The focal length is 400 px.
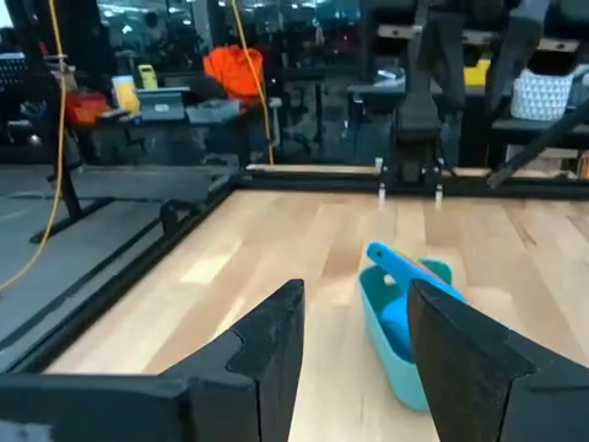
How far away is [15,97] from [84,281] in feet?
3.64

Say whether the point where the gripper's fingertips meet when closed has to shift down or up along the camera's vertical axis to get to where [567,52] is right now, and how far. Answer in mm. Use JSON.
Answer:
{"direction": "up", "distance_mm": 166}

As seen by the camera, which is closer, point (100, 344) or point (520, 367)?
point (520, 367)

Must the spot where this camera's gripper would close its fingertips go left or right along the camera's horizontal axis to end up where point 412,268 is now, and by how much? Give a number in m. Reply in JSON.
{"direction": "right", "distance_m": 0.098}

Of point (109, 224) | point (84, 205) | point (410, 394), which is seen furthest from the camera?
point (84, 205)

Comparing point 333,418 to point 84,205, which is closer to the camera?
point 333,418

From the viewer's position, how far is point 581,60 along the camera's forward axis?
0.33 m

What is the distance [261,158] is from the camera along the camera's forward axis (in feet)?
8.80

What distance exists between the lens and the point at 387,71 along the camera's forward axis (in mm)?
1272

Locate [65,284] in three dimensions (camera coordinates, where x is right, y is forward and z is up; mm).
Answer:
(-1262, 2254, -350)

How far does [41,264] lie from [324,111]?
250.5 cm

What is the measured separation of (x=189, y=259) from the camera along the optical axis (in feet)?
1.96

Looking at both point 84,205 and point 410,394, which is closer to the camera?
point 410,394

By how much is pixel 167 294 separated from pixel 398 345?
31.5cm

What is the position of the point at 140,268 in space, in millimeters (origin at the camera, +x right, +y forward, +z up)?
(-212, 560, -65)

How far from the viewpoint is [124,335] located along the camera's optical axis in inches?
17.71

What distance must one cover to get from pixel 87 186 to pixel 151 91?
2.09 metres

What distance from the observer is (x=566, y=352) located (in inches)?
14.60

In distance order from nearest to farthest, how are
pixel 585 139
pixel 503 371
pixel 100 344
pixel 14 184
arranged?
pixel 503 371
pixel 100 344
pixel 585 139
pixel 14 184

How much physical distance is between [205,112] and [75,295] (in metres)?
1.18

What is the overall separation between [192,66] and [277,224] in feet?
11.30

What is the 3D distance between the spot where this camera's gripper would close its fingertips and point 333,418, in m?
0.27

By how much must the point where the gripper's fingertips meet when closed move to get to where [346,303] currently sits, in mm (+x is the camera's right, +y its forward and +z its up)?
(47, 366, -79)

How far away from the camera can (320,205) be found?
75.5 centimetres

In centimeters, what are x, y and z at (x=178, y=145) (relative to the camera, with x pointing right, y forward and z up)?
(-110.5, 388.2, 72.3)

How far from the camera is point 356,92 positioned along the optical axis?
120.3 cm

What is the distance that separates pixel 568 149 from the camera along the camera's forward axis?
3.152 ft
